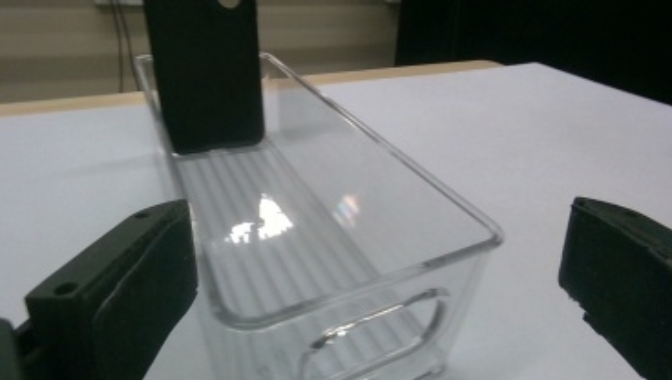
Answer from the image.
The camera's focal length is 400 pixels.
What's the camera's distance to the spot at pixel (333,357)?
172 mm
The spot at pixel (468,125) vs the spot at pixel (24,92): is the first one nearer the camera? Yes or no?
yes
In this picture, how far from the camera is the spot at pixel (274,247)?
236 mm
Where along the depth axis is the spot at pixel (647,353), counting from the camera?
72 mm
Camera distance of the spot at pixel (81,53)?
1264 mm
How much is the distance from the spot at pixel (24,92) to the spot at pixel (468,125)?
1396 mm
